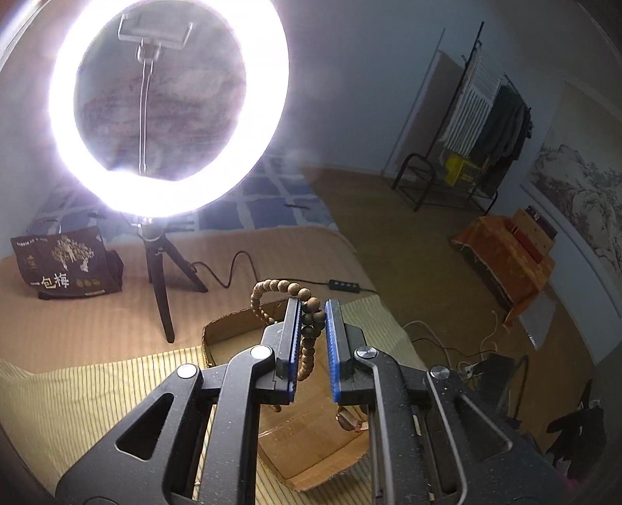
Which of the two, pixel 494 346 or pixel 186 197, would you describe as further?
pixel 494 346

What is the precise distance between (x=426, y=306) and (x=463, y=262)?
653mm

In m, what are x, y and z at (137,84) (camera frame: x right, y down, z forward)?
(-0.149, -0.138, 0.128)

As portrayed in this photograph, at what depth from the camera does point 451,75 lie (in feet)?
4.844

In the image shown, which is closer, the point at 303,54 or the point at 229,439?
the point at 229,439

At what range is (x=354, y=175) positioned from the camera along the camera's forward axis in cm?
191.4

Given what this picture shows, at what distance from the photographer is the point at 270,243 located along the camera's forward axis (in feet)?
1.803

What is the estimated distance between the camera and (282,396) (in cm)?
6.6

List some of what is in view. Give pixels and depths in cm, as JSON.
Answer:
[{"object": "cardboard box", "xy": [229, 329], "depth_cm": 33.2}]

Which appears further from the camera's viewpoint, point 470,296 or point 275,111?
point 470,296

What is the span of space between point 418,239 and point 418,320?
668 millimetres

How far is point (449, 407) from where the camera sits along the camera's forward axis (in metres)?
0.049

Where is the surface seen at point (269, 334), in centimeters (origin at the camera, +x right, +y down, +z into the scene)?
(-1.8, 3.7, 9.5)

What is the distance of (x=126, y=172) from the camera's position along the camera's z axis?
7.20 inches

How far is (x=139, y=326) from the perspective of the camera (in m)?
0.310

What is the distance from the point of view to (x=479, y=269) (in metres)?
1.336

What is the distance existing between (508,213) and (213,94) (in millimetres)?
3222

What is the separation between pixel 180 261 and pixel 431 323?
1003mm
